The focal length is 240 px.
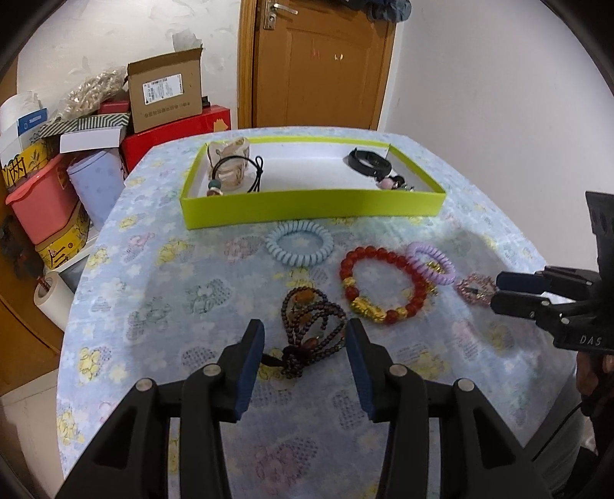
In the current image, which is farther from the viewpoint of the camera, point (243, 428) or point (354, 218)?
point (354, 218)

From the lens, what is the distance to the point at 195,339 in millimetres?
131

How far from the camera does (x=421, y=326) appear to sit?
0.490 feet

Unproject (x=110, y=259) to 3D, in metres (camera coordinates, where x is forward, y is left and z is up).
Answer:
(0.166, 0.180, 0.004)

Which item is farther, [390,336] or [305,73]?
[305,73]

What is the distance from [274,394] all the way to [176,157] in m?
0.37

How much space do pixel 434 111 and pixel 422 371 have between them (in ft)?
4.73

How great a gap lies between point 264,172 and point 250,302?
0.606 feet

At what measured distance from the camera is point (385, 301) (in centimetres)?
16.2

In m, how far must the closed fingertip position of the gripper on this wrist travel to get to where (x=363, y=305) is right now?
0.05

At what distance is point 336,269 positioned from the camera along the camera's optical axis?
0.591ft

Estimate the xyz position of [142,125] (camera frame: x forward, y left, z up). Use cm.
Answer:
(52.4, 51.3, 43.8)

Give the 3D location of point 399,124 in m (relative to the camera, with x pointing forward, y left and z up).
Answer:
(1.234, -0.615, 0.892)

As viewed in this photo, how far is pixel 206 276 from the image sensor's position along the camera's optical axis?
0.541 feet

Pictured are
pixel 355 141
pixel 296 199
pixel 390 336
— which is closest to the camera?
pixel 390 336

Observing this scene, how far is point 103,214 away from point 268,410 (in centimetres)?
78.1

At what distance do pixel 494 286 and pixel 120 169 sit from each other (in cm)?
88.8

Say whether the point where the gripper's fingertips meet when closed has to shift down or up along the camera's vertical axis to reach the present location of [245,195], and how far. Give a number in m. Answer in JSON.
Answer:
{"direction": "up", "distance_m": 0.091}

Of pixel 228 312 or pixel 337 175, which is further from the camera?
pixel 337 175

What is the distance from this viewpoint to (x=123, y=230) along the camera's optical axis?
0.631 ft

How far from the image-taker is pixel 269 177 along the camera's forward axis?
0.880 ft

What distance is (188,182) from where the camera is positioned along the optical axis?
20.2 centimetres

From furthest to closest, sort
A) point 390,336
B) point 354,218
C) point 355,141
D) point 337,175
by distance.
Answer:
point 355,141
point 337,175
point 354,218
point 390,336

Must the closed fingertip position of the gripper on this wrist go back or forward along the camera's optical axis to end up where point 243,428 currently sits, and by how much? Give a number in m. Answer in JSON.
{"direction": "back", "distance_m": 0.031}

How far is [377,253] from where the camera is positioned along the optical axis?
190mm

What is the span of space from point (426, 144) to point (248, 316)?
1.47 m

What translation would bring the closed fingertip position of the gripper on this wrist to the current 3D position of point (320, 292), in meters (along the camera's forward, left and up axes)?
(0.032, -0.012, 0.015)
